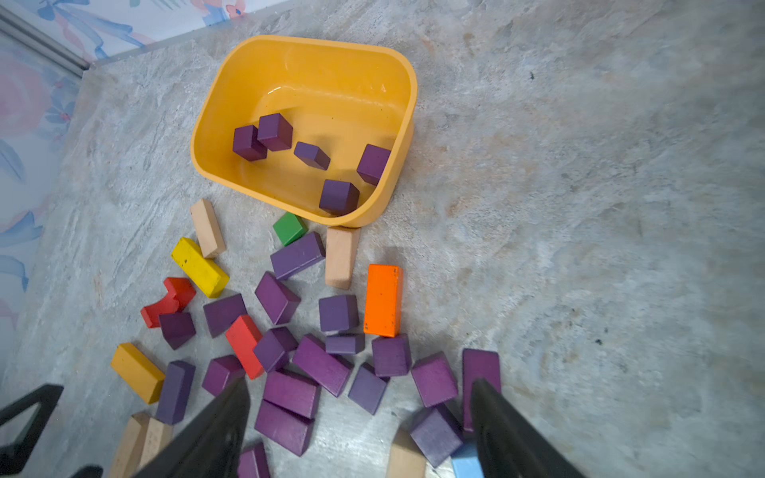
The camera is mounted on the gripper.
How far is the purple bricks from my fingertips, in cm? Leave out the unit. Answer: 29.2
